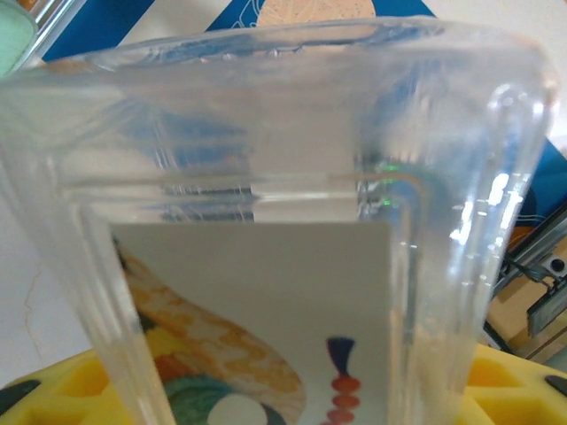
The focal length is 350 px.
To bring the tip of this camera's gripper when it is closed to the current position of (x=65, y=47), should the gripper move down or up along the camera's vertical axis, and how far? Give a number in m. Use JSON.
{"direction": "up", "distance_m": 0.374}

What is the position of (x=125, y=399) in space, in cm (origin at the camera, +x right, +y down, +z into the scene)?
(-2.7, 3.2, 5.9)

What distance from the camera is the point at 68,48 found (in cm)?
70.9

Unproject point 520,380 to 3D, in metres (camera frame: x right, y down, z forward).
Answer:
(0.042, 0.030, 0.061)

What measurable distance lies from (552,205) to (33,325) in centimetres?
94.0

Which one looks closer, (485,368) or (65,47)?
(485,368)

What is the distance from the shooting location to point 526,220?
0.740m

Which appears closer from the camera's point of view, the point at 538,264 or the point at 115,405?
the point at 115,405

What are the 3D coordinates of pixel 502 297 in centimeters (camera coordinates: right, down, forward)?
(45.3, 17.8, 71.5)

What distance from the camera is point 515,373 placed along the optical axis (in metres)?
0.063

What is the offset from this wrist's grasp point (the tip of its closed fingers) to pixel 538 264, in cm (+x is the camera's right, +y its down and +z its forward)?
(52.8, 7.4, 62.4)

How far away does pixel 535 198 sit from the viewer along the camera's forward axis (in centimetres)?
73.2

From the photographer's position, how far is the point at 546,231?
71.5 centimetres

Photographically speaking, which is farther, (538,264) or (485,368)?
(538,264)

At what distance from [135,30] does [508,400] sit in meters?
0.828

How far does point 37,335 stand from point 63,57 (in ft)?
1.902

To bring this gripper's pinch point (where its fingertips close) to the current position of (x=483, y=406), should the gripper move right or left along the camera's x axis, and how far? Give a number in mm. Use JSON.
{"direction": "right", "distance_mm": 32}

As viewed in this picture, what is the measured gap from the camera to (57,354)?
0.408 m

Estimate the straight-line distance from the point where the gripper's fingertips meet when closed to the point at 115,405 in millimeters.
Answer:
46

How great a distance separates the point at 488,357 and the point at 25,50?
0.715 metres

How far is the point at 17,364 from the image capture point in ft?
1.204

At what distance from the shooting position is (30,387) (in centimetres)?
6.2

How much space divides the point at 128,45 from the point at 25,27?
0.209 m

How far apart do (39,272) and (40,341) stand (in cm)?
11.2

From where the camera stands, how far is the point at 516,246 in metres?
0.742
